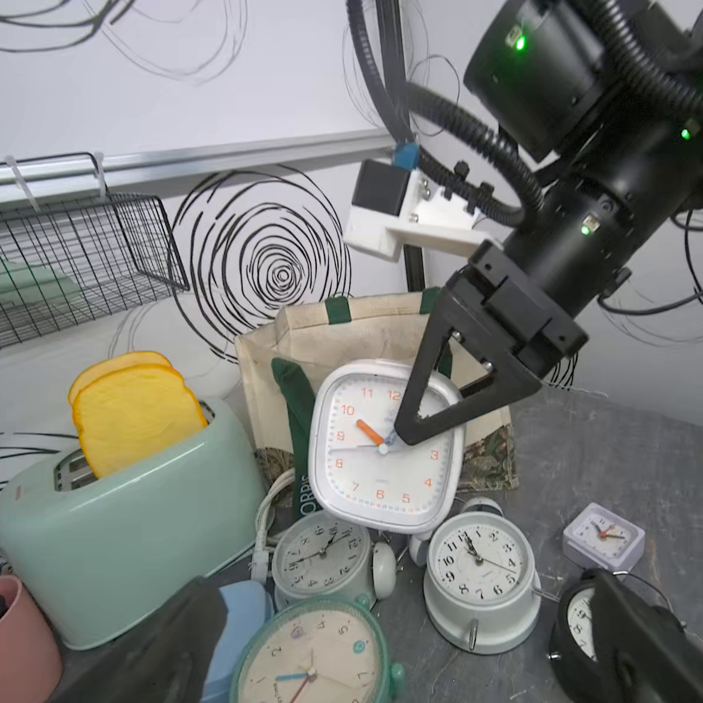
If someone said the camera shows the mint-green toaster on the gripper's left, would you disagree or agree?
Agree.
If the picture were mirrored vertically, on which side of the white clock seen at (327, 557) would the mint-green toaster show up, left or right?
Left.
